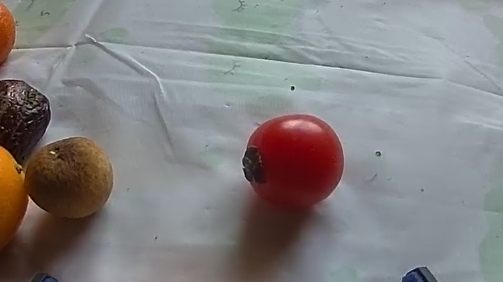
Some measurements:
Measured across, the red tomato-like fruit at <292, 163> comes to 1.1 inches.
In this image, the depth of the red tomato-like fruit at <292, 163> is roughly 4.4 inches.
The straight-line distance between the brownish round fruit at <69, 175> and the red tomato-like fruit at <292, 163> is 2.5 inches.
